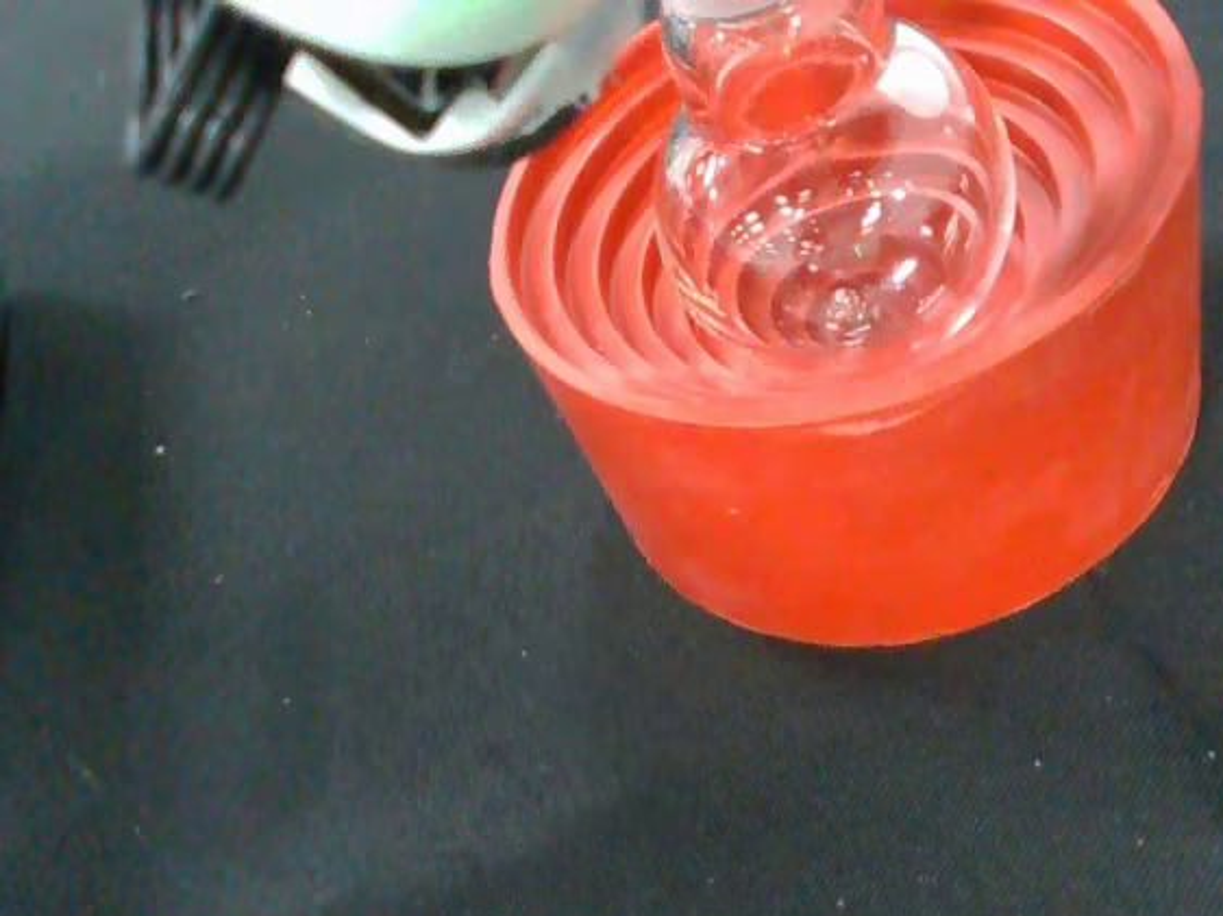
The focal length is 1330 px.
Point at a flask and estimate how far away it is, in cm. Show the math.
Location: (841, 186)
Edges: (662, 184), (1015, 184)
Size in pixels = 1015 − 662 = 353 px
Real size ≈ 4.6 cm
Distance = focal length × real size / size in pixels = 1330 × 4.6 / 353 = 17.3 cm
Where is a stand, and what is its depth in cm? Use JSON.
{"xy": [871, 412], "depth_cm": 14.8}
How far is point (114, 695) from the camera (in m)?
0.23
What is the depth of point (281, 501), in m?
0.24
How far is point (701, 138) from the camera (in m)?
0.17
